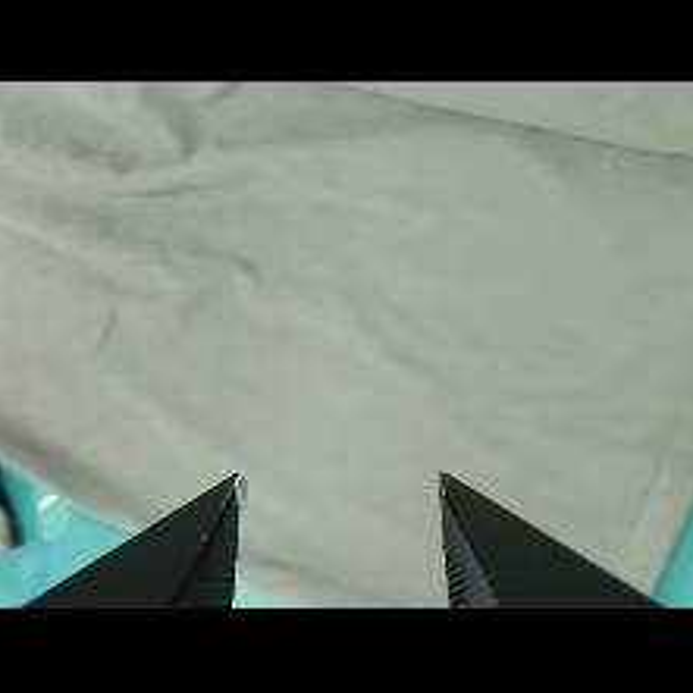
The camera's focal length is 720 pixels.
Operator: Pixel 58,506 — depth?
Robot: 47.0 cm
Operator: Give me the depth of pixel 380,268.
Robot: 38.9 cm
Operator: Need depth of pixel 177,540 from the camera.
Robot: 12.6 cm
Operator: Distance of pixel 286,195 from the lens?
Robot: 40.0 cm
